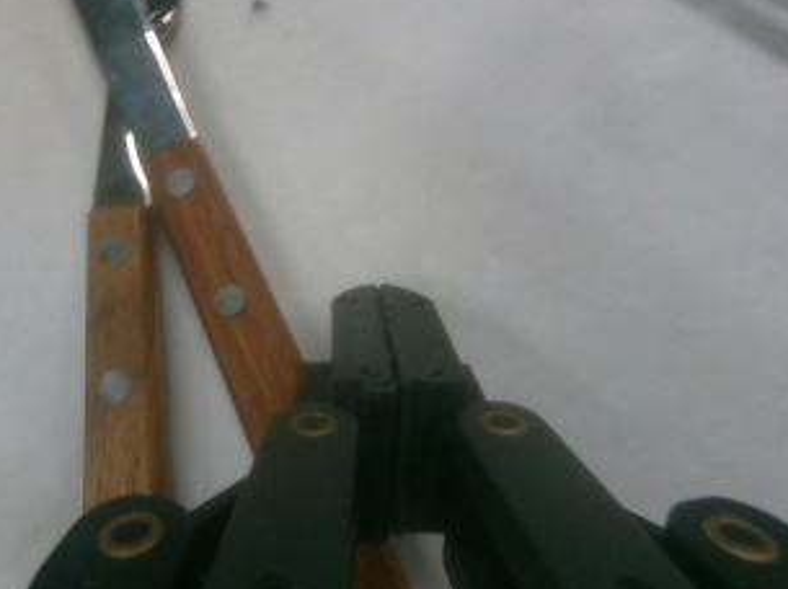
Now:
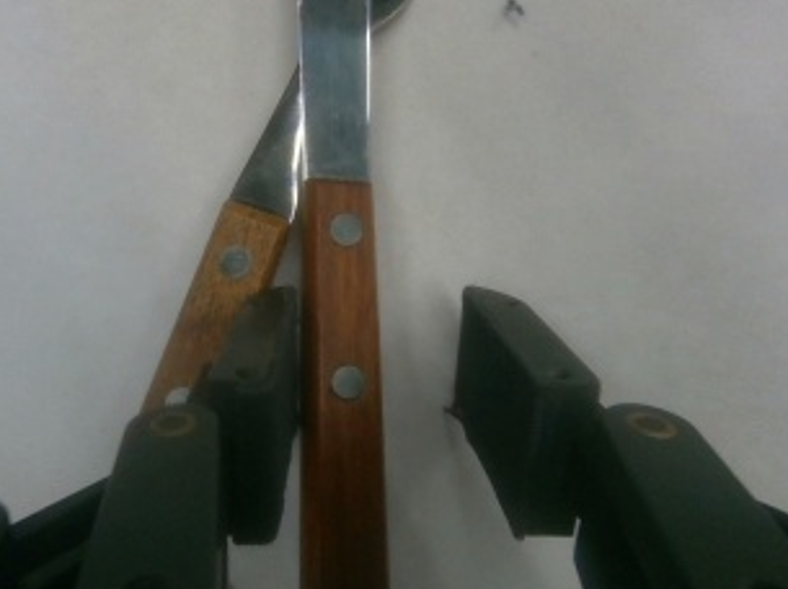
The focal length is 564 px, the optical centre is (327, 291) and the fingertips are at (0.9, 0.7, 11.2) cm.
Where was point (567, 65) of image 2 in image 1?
[315, 35]
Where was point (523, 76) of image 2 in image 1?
[281, 54]
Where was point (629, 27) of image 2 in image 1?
out of view
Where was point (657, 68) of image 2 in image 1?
[392, 14]
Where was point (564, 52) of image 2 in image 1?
[310, 26]
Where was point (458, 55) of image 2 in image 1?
[227, 52]
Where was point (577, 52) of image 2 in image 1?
[320, 23]
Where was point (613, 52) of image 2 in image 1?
[351, 14]
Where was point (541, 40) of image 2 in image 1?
[288, 23]
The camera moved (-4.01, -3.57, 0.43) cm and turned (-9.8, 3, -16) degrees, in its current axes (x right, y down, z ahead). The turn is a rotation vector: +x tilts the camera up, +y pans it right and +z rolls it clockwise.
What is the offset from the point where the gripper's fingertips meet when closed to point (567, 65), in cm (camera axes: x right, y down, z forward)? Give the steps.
In image 1: (315, 35)
Lens distortion: small
Without the rotation = (315, 35) rotated by (9.8, -3, 16) degrees = (376, -88)
Shift in x = 376 − 567 = -191 px
Pixels from centre = 376 − 327 = 49 px
Depth = (focal length × move right − pixels from centre × move ahead) / shift = (564 × (-4.01) − 49 × 0.43) / (-191) = (-2261.64 − 21.07) / (-191) = -2282.71 / (-191) = 12.0 cm
Right of the camera = (x − centre x) × depth / focal length = (567 − 327) × 12.0 / 564 = 5.1 cm
Down from the camera = (y − centre y) × depth / focal length = (65 − 291) × 12.0 / 564 = -4.8 cm
From the fingertips = (right, down, depth) − fingertips = (5.1, -4.8, 12.0) − (0.9, 0.7, 11.2) = (4.2, -5.5, 0.8) cm
Is that point where the fingertips would close? no
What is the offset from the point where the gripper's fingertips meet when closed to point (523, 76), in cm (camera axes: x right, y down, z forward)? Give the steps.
In image 1: (281, 54)
Lens distortion: small
Without the rotation = (281, 54) rotated by (9.8, -3, 16) degrees = (334, -78)
Shift in x = 334 − 523 = -189 px
Pixels from centre = 334 − 327 = 7 px
Depth = (focal length × move right − pixels from centre × move ahead) / shift = (564 × (-4.01) − 7 × 0.43) / (-189) = (-2261.64 − 3.01) / (-189) = -2264.65 / (-189) = 12.0 cm
Right of the camera = (x − centre x) × depth / focal length = (523 − 327) × 12.0 / 564 = 4.2 cm
Down from the camera = (y − centre y) × depth / focal length = (76 − 291) × 12.0 / 564 = -4.6 cm
From the fingertips = (right, down, depth) − fingertips = (4.2, -4.6, 12.0) − (0.9, 0.7, 11.2) = (3.3, -5.3, 0.8) cm
Is that point where the fingertips would close? no
